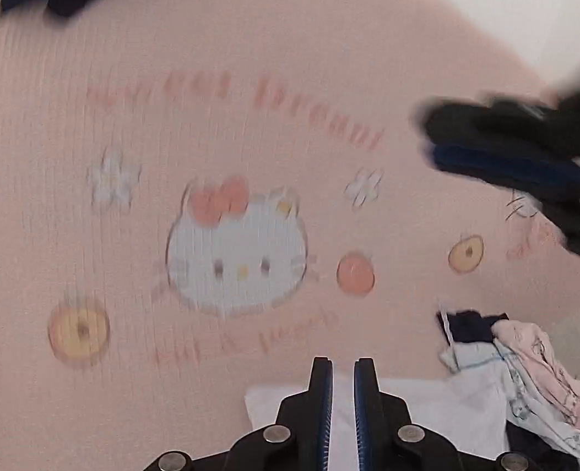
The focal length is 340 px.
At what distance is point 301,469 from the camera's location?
2.97 inches

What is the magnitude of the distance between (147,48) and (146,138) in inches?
3.74

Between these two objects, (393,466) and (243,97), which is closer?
(393,466)

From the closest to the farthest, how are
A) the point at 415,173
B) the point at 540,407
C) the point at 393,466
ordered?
the point at 393,466 < the point at 540,407 < the point at 415,173

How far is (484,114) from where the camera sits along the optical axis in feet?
0.26

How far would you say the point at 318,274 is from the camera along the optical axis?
0.44 metres

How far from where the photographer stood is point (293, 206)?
399mm

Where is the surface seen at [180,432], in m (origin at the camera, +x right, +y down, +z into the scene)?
(-0.104, 0.170, 0.254)

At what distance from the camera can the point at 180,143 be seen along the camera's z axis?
12.74 inches

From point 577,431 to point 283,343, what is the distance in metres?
0.39

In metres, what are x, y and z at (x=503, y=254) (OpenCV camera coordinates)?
(0.371, 0.026, 0.508)

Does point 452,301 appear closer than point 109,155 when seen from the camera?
No

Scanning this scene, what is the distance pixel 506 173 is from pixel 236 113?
0.972 feet

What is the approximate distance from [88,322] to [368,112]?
0.39m

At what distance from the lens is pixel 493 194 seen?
49.8 centimetres

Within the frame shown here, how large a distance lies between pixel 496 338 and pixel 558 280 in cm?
17.1

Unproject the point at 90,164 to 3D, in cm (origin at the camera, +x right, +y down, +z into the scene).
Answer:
(-20.3, -7.6, 29.5)

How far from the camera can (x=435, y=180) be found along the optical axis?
0.47 metres

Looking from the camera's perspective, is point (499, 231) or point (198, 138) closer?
point (198, 138)

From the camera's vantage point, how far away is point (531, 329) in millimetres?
382

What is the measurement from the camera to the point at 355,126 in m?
0.38

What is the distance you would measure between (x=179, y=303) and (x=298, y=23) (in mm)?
323

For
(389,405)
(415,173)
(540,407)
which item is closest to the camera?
(389,405)
